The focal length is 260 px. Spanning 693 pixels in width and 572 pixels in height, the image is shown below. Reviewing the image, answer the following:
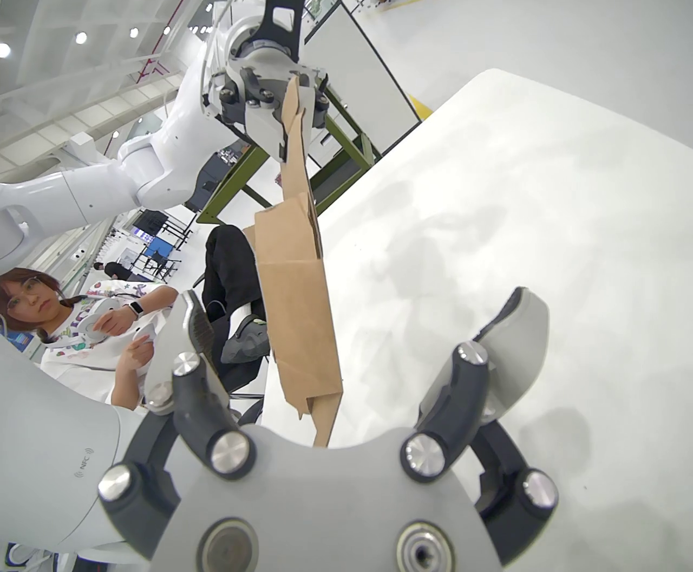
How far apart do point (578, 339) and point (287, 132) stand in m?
0.261

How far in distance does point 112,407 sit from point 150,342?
0.434m

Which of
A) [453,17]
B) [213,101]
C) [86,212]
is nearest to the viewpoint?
[213,101]

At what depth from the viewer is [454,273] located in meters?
0.297

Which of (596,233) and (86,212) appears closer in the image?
(596,233)

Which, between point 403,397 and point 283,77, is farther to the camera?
point 403,397

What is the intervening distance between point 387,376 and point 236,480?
268 millimetres

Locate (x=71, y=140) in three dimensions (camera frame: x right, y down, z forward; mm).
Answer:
(-4417, -2163, 3851)

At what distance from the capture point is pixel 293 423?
369 mm

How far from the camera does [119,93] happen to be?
4676mm

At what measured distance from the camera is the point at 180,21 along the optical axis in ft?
15.473

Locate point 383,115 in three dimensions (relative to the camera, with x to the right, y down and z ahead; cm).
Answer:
(23.7, -84.9, 136.6)

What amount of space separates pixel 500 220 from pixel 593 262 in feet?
0.337

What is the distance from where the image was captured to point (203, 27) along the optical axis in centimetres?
481.5

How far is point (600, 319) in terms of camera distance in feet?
0.594

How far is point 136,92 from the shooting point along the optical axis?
4866 mm

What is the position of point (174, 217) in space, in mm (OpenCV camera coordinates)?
(-3111, -1016, 4726)

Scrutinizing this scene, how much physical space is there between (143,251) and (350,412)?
5424 millimetres

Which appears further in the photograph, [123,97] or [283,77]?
[123,97]

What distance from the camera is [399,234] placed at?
0.395 m

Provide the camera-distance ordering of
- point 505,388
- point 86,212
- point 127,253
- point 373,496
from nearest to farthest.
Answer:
point 373,496 < point 505,388 < point 86,212 < point 127,253

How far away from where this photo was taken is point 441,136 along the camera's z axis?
431 mm

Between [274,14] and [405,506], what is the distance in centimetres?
32.8
